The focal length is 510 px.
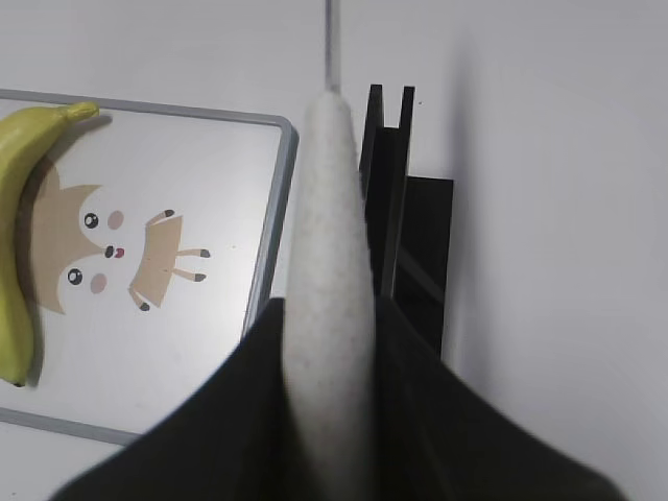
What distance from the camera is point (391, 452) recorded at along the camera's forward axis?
0.08m

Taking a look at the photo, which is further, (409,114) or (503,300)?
(503,300)

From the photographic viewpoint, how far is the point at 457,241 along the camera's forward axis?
0.32 meters

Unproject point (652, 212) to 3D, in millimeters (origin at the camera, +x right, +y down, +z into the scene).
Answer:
(193, -11, 314)

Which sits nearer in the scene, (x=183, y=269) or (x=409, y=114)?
(x=409, y=114)

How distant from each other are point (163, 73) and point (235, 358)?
0.33m

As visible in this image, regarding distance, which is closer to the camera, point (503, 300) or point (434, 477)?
point (434, 477)

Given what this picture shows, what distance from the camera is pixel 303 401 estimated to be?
8.3 cm

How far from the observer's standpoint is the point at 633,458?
282mm

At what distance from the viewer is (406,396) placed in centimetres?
7.8

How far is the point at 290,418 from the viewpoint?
83 mm

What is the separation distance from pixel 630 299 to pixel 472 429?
0.28m

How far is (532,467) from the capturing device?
0.197 feet

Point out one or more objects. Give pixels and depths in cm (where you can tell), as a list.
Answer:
- black stand (402, 209)
- handle (329, 271): 9.4 cm

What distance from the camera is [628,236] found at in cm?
31.2

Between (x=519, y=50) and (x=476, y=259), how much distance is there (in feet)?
0.49

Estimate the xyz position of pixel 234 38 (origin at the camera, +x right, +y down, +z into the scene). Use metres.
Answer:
(-0.074, -0.141, 0.374)

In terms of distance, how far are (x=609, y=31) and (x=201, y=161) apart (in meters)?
0.29
